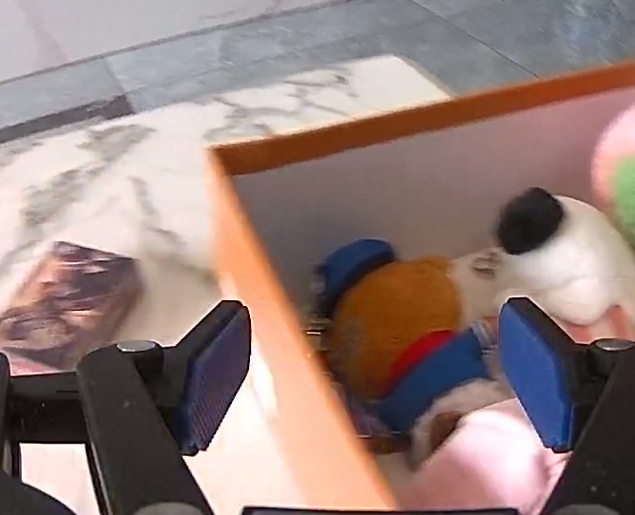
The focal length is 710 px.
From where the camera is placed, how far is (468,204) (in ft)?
1.225

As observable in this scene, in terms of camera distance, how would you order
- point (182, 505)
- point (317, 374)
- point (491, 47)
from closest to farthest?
1. point (182, 505)
2. point (317, 374)
3. point (491, 47)

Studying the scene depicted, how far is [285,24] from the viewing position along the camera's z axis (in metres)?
1.597

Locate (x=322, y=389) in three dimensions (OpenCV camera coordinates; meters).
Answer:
(0.001, 0.038, 0.205)

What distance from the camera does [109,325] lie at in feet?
1.189

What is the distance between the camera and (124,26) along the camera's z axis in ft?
4.798

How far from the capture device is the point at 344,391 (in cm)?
32.8

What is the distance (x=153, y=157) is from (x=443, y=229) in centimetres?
22.5

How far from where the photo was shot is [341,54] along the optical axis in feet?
4.858

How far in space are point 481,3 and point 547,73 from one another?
37.7 centimetres

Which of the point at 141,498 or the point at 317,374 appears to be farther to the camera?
the point at 317,374

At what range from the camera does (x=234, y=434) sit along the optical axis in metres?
0.327

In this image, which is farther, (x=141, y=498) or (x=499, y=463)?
(x=499, y=463)

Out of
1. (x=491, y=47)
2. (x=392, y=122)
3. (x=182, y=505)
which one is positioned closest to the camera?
(x=182, y=505)

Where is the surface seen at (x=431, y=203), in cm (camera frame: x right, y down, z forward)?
(5.9, -2.7, 36.3)

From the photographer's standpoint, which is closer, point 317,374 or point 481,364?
point 317,374

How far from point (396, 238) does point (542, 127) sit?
0.098m

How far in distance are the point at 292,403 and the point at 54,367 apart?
136mm

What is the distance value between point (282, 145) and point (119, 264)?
5.10 inches

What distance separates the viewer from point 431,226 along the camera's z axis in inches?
14.73

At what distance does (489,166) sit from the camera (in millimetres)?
363

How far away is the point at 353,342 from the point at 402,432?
46mm

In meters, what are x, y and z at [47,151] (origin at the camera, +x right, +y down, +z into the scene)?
(-0.204, -0.074, 0.502)
